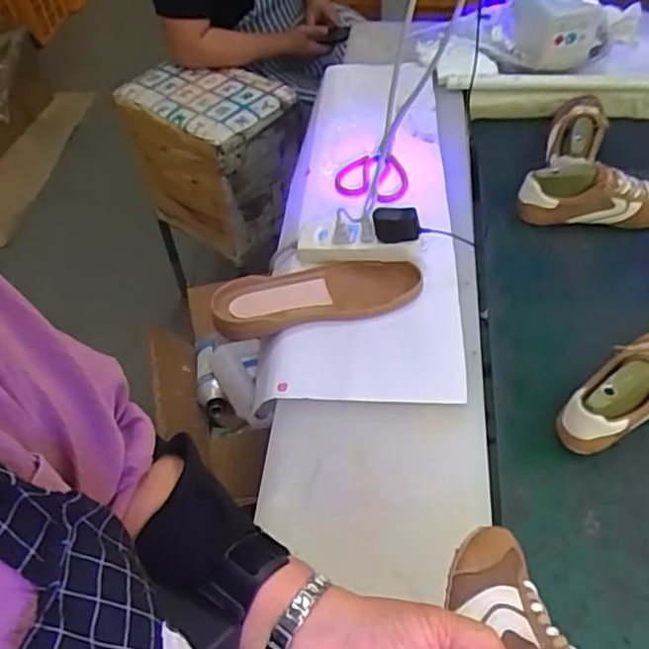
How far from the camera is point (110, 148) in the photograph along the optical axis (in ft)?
5.678

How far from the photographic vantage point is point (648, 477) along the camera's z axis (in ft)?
2.226

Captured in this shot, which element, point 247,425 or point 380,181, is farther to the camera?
point 247,425

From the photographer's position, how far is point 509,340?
2.689ft

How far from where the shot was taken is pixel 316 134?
3.590ft

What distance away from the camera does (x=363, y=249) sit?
82.1 centimetres

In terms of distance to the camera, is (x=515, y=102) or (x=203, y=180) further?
(x=203, y=180)

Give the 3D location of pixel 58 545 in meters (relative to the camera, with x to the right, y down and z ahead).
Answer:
(-0.103, 0.085, 0.233)

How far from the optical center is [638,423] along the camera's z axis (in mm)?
702

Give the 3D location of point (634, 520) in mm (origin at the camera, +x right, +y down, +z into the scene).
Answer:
(333, 211, 648)

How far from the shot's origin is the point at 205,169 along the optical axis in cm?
137.1

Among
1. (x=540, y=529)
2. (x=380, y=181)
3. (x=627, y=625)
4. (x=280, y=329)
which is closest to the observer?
(x=627, y=625)

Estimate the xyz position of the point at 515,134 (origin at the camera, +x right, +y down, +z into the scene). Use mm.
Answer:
(353, -351, 1112)

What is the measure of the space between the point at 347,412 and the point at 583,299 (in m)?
0.401

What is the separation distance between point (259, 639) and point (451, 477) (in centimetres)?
34.8

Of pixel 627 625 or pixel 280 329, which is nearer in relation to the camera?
pixel 627 625

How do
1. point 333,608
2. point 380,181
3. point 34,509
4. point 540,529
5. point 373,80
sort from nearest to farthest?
point 34,509 → point 333,608 → point 540,529 → point 380,181 → point 373,80

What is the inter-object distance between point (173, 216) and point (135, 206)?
0.160m

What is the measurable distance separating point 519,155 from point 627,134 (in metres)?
0.219

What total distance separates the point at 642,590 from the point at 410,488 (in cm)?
24.6

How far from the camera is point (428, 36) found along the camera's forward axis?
3.981ft

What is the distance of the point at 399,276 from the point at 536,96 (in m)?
0.556

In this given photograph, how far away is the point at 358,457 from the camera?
26.69 inches
